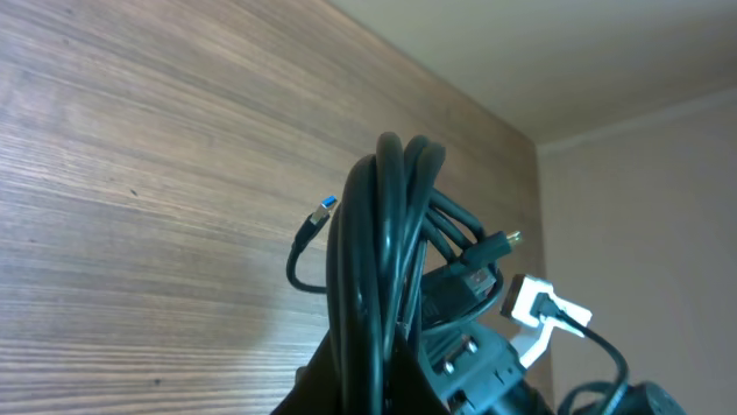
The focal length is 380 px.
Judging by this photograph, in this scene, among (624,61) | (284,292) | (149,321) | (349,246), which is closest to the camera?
(349,246)

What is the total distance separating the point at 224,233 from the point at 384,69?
40.3cm

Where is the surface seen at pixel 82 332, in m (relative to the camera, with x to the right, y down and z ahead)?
(-0.250, 0.109, 0.324)

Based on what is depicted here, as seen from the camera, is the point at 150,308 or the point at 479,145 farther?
the point at 479,145

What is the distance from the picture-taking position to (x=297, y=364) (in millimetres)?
448

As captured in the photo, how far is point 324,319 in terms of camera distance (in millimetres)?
483

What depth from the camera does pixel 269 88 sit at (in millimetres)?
495

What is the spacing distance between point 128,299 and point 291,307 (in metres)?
0.173

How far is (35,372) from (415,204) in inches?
14.75

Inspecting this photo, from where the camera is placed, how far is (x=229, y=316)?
40.8cm

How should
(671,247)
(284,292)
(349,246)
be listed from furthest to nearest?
(671,247) → (284,292) → (349,246)

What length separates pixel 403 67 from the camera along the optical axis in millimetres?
690

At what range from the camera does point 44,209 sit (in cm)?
32.4

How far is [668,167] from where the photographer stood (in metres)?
0.775

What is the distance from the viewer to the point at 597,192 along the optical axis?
86.1 centimetres

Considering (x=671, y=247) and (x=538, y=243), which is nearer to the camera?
(x=671, y=247)

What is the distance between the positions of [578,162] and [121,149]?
36.59 inches

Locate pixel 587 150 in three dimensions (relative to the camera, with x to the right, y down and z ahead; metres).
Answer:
(0.526, -0.136, 0.904)

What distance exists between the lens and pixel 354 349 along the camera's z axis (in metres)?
0.071

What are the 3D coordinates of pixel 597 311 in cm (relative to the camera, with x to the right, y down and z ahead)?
(48.9, 22.2, 79.8)

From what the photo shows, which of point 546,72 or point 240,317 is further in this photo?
point 546,72

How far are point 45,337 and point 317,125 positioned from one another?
1.225ft

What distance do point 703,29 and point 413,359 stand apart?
828 mm
